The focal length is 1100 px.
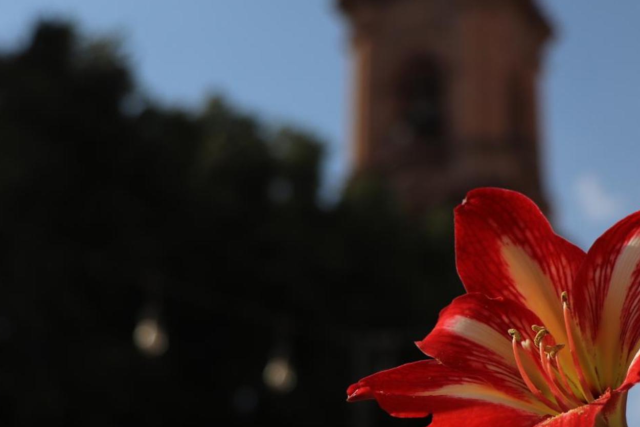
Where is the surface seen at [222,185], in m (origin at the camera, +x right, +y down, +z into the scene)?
(-1.42, -0.41, 16.20)

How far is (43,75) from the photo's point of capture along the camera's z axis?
1490 cm

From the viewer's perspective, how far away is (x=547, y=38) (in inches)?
1154

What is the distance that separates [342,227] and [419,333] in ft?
8.93

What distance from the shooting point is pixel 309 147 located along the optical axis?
60.0ft

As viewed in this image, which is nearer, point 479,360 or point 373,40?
point 479,360

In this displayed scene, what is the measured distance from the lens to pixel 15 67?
1497cm

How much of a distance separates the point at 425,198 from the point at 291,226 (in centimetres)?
1014

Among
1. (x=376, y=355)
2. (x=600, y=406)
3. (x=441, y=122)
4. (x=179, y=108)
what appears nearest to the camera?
(x=600, y=406)

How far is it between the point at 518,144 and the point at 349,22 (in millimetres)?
5443

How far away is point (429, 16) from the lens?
26900mm

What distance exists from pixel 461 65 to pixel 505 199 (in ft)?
85.5

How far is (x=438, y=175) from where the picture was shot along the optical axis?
83.5ft

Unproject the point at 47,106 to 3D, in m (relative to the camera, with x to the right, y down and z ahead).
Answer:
(-3.54, -1.39, 14.55)

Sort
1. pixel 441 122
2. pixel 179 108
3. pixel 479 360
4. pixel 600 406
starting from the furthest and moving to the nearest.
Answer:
pixel 441 122, pixel 179 108, pixel 479 360, pixel 600 406

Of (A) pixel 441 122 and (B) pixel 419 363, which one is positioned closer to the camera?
(B) pixel 419 363

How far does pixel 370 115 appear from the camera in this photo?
87.5 ft

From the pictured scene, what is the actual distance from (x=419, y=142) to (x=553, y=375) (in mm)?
25907

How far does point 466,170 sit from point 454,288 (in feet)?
28.6

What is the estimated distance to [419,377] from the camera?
0.46 metres

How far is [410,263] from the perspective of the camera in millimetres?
17431

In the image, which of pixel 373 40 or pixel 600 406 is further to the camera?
pixel 373 40

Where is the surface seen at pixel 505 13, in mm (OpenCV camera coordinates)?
(4545, -4878, 26981)
